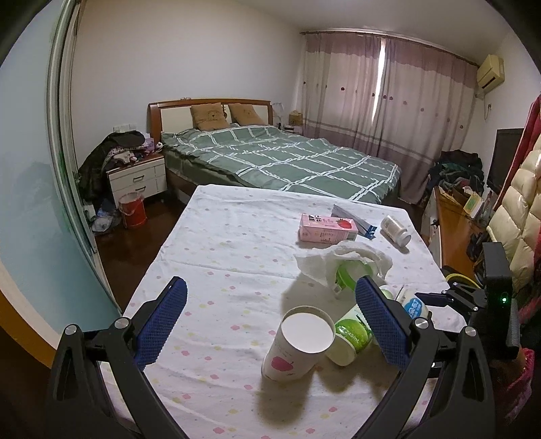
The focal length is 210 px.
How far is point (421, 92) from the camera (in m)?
1.870
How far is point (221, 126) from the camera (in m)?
2.183
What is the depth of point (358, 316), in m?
0.220
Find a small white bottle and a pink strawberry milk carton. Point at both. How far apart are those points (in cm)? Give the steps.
Small white bottle: at (393, 229), depth ~ 44.3 cm
Pink strawberry milk carton: at (314, 229), depth ~ 41.3 cm
Gap across the image ~ 21.2 cm
Depth gap = 44.3 - 41.3 = 3.0 cm
Distance = sqrt(gap across the image**2 + depth gap**2) = sqrt(21.2**2 + 3.0**2) = 21.4 cm
